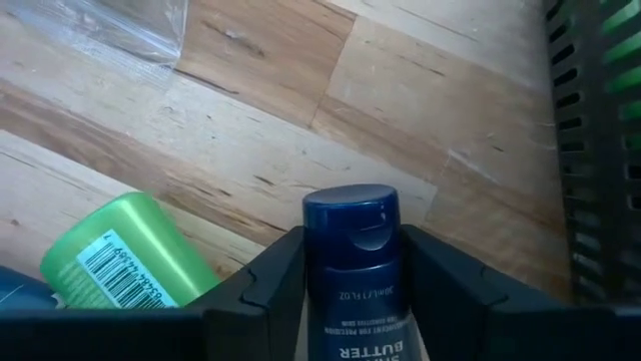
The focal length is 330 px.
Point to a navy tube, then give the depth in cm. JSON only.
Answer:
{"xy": [353, 263], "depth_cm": 8.7}

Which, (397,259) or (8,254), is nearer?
(397,259)

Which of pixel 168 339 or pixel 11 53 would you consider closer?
pixel 168 339

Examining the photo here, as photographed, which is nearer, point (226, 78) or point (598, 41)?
point (598, 41)

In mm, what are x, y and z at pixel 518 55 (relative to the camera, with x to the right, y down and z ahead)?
(66, -43, 111)

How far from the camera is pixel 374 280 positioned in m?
0.087

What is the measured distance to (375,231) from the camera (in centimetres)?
8.7

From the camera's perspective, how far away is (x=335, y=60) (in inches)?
4.46

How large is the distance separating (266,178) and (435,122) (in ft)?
0.203

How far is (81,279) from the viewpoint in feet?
0.305

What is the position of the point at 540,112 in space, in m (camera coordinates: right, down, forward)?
(0.073, -0.023, 0.111)

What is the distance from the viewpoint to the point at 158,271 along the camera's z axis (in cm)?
9.5

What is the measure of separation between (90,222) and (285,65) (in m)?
0.078

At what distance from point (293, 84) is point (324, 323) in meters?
0.078

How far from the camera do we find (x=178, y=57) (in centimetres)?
11.5

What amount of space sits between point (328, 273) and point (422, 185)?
0.155 feet

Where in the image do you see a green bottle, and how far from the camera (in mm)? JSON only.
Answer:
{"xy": [126, 255], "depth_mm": 94}

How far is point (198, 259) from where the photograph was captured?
0.347 ft

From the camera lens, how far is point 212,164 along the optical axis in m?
0.116
